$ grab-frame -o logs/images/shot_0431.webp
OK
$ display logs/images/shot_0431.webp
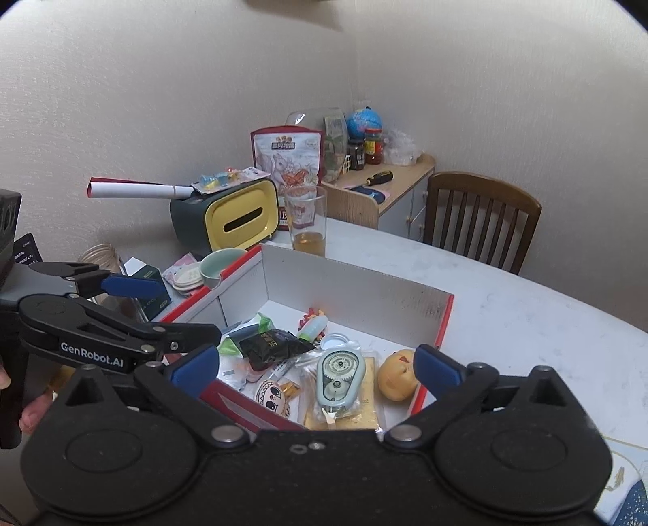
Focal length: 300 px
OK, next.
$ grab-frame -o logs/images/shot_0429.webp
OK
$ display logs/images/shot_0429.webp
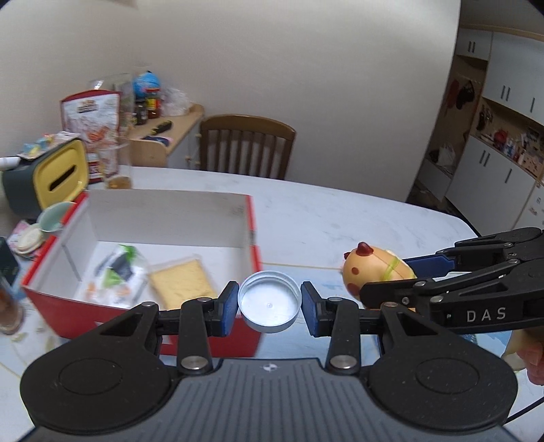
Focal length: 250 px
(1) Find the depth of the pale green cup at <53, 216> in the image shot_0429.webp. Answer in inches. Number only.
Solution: 13
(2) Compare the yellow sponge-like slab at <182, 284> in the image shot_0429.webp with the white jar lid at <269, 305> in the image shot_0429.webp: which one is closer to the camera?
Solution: white jar lid
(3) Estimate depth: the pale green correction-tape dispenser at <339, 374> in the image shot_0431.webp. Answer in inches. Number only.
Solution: 12
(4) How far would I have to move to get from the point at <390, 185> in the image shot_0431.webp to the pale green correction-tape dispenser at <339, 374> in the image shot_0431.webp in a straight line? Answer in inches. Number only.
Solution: 27
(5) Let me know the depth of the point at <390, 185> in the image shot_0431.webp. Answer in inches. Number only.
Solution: 34
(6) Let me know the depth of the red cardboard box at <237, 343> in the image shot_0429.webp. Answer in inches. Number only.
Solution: 10
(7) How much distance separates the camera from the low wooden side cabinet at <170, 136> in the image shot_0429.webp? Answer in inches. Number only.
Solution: 31
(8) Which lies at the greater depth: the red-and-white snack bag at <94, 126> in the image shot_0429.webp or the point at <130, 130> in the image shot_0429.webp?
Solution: point at <130, 130> in the image shot_0429.webp
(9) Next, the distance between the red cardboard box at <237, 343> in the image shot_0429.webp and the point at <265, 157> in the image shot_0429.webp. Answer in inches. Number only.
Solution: 43
